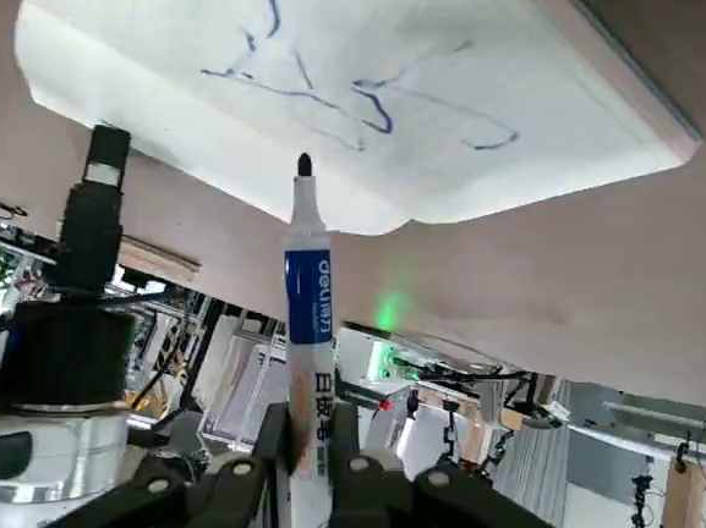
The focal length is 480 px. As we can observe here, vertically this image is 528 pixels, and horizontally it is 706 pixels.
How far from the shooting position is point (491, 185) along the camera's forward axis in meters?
0.209

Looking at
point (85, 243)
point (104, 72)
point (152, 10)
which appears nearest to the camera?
point (152, 10)

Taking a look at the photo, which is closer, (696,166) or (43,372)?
(696,166)

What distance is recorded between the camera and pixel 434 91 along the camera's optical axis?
0.525 ft

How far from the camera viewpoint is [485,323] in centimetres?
55.6

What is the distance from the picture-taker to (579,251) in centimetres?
27.8

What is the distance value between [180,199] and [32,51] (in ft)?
0.736

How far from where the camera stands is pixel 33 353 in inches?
10.73

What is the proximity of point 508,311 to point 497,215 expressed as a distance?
22.1cm

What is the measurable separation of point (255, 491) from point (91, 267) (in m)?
0.205

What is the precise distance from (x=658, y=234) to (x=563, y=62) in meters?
0.138

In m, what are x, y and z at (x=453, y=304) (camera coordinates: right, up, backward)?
(0.108, -0.044, -0.517)

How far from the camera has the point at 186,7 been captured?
0.510ft

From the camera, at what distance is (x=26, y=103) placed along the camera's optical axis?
0.317 metres

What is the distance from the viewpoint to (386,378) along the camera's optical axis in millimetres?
922

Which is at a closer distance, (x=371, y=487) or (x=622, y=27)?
(x=371, y=487)

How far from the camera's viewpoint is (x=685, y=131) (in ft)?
0.502

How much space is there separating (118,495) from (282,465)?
0.043 metres

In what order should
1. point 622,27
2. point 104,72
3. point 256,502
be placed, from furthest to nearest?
point 104,72, point 622,27, point 256,502

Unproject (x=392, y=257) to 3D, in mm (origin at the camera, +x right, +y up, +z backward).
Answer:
(34, 6, -411)

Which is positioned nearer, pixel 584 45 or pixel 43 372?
pixel 584 45

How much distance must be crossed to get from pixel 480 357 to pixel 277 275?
42.0 cm

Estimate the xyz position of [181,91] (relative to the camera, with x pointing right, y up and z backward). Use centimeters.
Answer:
(-7.8, 7.8, -21.1)
